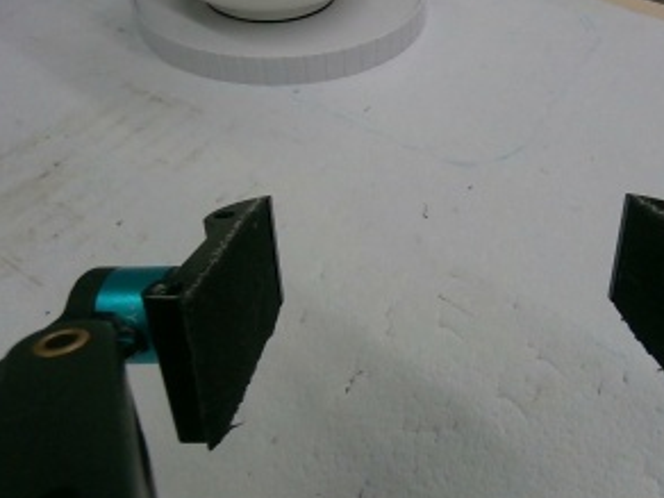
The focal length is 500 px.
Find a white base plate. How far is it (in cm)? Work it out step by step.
Pixel: (324, 46)
Endpoints: (142, 32), (419, 32)
Span in pixels = 419 - 142 = 277 px
Real span ≈ 14.8 cm
Depth = focal length × real span / span in pixels = 500 × 14.8 / 277 = 26.7 cm
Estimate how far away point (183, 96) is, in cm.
23.8
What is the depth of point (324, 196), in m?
0.200
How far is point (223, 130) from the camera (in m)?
0.223
